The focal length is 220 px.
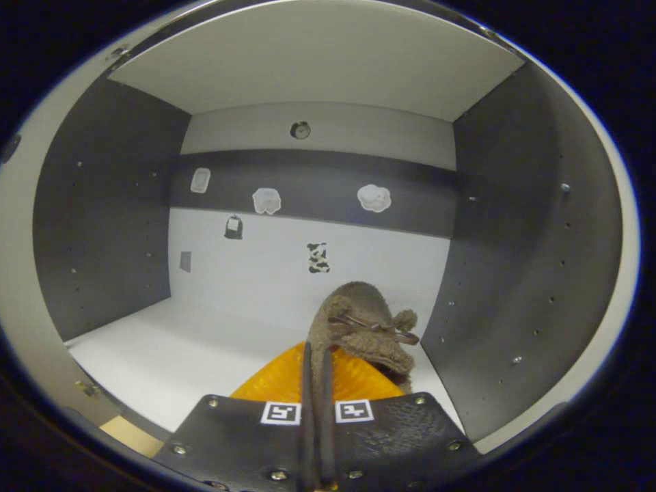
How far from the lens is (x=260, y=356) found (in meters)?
0.261

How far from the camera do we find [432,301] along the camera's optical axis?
323 millimetres

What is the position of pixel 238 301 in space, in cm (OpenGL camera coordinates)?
(-15.7, -11.0, -35.2)

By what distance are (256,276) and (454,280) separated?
1.010ft

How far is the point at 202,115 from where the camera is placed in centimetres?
29.2

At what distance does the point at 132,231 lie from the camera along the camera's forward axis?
0.249m

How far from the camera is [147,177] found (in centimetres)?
25.6

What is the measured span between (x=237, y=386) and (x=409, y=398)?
215mm

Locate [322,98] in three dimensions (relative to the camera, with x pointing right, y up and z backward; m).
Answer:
(-0.004, 0.274, -0.283)

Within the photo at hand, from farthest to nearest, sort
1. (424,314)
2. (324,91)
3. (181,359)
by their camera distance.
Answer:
(424,314) → (324,91) → (181,359)

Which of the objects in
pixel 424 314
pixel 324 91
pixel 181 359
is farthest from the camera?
pixel 424 314

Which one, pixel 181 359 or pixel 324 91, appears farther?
pixel 324 91

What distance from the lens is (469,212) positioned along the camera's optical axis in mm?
251

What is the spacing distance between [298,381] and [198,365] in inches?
8.30

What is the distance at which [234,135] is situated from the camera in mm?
300

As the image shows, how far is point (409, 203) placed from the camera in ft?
1.003

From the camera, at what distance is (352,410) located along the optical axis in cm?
6.1

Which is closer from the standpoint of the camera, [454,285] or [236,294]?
[454,285]

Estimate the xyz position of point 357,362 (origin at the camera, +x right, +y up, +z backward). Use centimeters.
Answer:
(1.9, -8.0, -11.6)

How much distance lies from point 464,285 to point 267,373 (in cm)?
26.0

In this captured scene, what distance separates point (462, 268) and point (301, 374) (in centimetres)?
25.7

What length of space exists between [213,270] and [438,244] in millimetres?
376

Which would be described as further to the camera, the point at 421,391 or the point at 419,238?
the point at 419,238
